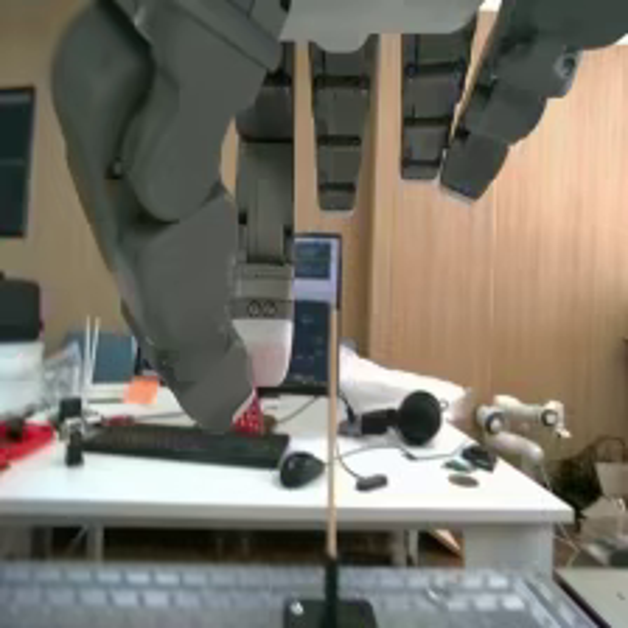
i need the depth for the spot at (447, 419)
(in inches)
Somewhere near 43.7 inches.

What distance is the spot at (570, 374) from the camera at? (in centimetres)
It's 273.4 centimetres away.

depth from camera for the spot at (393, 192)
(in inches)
Roughly 102.7 inches.

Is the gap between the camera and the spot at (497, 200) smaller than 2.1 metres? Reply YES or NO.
NO.

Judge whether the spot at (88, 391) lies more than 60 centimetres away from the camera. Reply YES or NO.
YES.

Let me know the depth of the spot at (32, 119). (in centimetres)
It's 105.9 centimetres away.

